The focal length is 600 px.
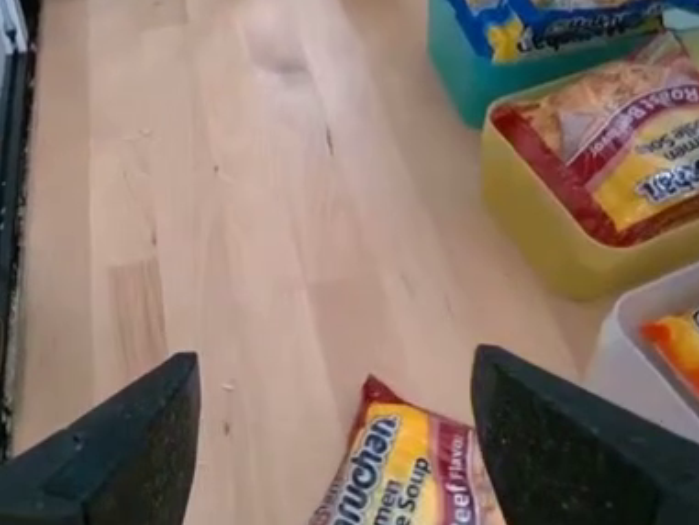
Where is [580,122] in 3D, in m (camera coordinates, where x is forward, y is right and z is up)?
(0.357, 0.129, 0.079)

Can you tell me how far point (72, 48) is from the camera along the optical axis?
0.52m

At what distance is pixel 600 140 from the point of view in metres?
0.35

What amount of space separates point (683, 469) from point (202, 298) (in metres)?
0.34

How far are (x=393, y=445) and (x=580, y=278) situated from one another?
0.15 metres

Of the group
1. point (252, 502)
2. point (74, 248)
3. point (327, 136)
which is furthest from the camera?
point (327, 136)

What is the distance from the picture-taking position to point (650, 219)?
33.5 centimetres

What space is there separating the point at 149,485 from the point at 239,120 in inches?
16.87

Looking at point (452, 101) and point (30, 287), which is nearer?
point (30, 287)

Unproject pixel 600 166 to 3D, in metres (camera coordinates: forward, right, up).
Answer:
(0.348, 0.137, 0.053)

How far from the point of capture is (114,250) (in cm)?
39.8

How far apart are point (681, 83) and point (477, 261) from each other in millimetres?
153

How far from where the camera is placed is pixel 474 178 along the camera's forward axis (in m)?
0.44

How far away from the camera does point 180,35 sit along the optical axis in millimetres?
530

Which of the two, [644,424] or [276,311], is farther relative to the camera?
[276,311]

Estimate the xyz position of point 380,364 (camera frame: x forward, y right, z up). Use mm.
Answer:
(356, 17, -61)

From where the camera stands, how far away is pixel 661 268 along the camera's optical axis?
359 millimetres

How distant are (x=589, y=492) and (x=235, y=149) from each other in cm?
41.1

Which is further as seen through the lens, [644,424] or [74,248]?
[74,248]

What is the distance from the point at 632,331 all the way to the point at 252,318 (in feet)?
0.71

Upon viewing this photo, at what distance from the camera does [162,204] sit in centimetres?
42.1

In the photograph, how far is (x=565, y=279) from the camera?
1.210ft

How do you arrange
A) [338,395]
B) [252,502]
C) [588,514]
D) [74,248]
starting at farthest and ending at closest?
1. [74,248]
2. [338,395]
3. [252,502]
4. [588,514]
